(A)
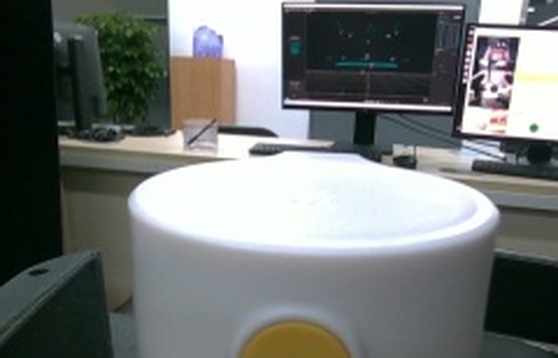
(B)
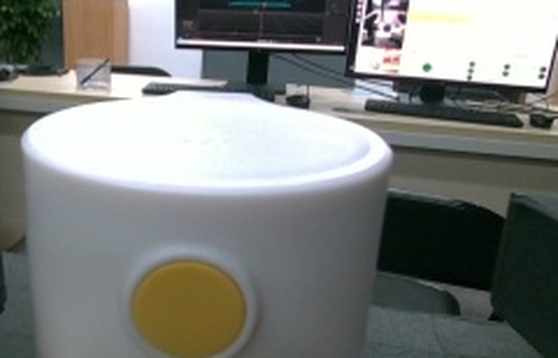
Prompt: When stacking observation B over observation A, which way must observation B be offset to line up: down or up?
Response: down

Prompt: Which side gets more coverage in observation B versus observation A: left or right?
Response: right

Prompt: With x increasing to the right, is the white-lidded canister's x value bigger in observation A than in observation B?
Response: yes

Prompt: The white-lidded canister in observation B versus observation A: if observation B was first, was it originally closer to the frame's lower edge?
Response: no

